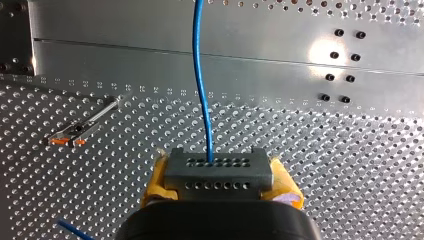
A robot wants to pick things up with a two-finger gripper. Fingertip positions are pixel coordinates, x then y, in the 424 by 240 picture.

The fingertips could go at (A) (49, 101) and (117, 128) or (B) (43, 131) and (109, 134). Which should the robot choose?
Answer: B

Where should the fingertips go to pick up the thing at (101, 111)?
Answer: [[75, 118], [77, 146]]

